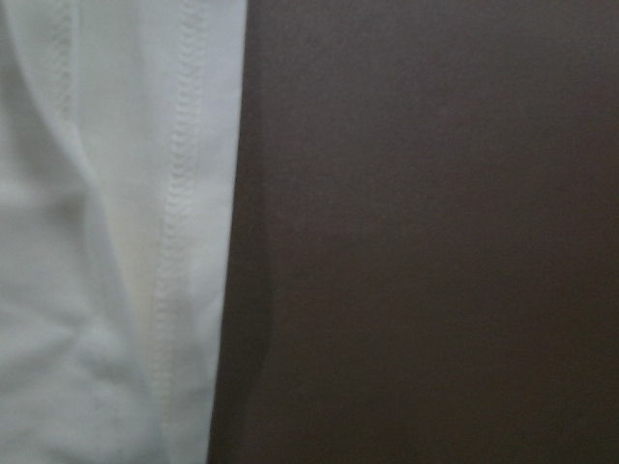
* **stitched hem position in the image:** [184, 243]
* **the surface at [323, 425] depth:** 15.0 cm
